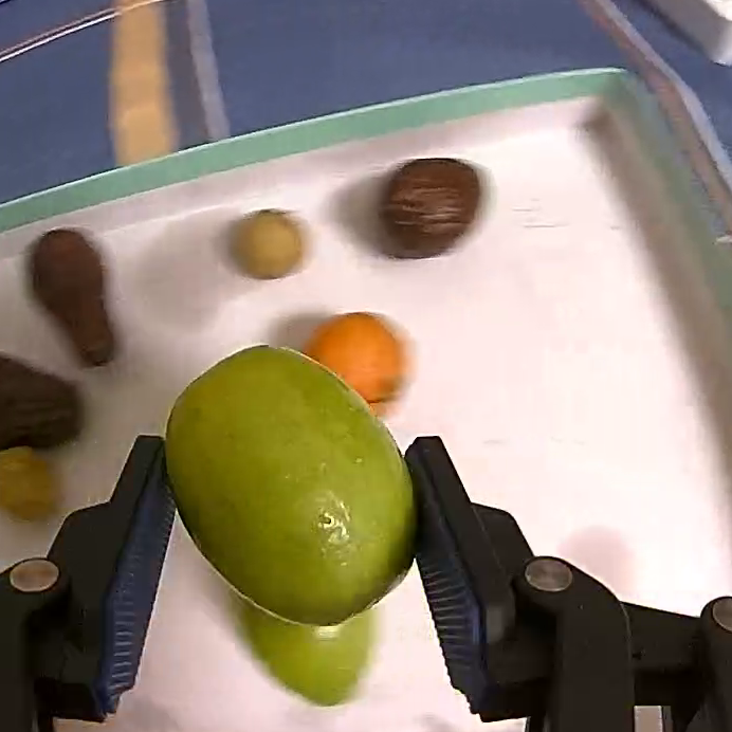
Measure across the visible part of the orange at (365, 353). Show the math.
True span ≈ 2.9 cm
Edges: (326, 321), (403, 383)
Span in the image = √((403 - 326)² + (383 - 321)²) = 99 px
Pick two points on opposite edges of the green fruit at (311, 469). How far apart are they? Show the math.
True span ≈ 3.5 cm
Edges: (204, 553), (377, 419)
Span in the image = √((377 - 204)² + (553 - 419)²) = 219 px
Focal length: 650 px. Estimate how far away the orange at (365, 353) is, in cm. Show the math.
Depth = focal length × true span / span in the image = 650 × 2.9 / 99 = 19.0 cm
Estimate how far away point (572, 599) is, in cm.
6.7
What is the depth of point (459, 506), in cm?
8.8
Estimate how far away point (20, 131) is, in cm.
29.8
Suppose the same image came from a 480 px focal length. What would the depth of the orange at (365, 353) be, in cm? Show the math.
Depth = focal length × true span / span in the image = 480 × 2.9 / 99 = 14.1 cm
